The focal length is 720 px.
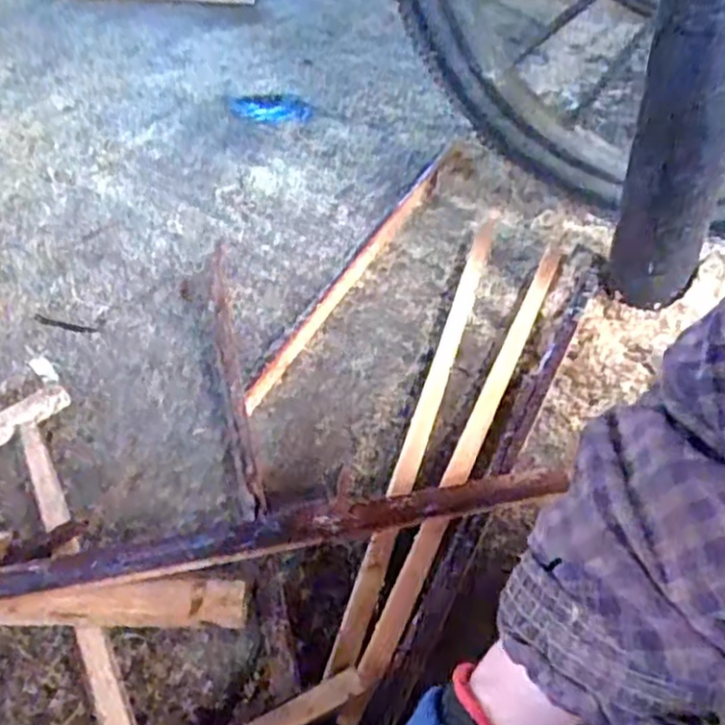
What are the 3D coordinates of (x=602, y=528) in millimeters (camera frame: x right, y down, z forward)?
(79, 55, 238)

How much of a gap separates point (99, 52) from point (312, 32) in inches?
15.25

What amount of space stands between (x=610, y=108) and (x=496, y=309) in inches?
20.85

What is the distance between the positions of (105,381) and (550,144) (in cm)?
51.9

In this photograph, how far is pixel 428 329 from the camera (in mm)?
711

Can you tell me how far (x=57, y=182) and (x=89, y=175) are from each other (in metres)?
0.04

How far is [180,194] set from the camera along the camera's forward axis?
92.5 centimetres

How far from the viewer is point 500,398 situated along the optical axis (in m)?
0.63

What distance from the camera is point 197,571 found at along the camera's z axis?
1.625ft

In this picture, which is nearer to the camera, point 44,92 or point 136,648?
point 136,648

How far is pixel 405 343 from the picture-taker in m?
0.70

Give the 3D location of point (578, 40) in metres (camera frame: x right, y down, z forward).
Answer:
(0.401, -0.598, 1.339)

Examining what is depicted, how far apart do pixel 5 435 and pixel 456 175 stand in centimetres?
59.3

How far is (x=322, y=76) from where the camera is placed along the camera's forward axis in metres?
1.19

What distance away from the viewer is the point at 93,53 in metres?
1.29

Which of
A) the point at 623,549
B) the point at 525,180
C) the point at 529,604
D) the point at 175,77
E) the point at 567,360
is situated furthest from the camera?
the point at 175,77

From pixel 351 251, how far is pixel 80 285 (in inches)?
11.87

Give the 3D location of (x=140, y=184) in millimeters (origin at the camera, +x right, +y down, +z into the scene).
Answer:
(-292, -235, 949)

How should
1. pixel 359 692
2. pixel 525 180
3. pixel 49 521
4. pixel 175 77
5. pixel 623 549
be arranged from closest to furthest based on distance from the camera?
pixel 623 549
pixel 359 692
pixel 49 521
pixel 525 180
pixel 175 77

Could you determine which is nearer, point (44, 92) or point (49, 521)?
point (49, 521)

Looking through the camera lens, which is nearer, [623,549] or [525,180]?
[623,549]

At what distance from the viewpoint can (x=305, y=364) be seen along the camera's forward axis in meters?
0.68

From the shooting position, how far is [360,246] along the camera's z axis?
803 mm
